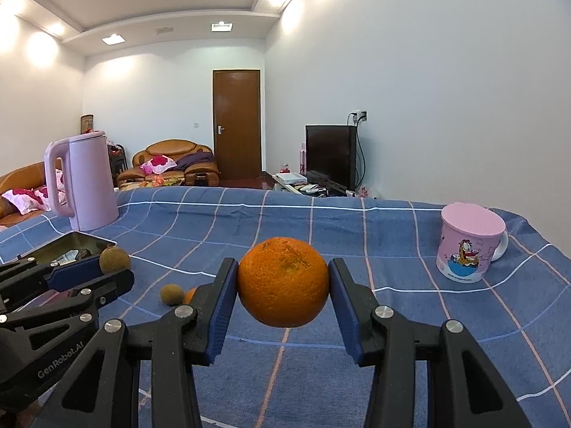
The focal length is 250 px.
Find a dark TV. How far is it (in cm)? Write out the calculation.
Location: (331, 145)
Endpoints: (331, 125), (331, 187)
Apparent size = 187 - 125 = 62 px
Physical size: about 46.8 cm
Distance = focal length * physical size / apparent size = 250 * 46.8 / 62 = 188.7 cm
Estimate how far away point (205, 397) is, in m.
0.134
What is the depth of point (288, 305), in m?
0.098
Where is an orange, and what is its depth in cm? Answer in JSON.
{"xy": [284, 279], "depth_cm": 10.1}
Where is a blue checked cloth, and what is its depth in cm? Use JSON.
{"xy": [277, 386], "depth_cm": 14.9}
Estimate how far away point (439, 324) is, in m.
0.193
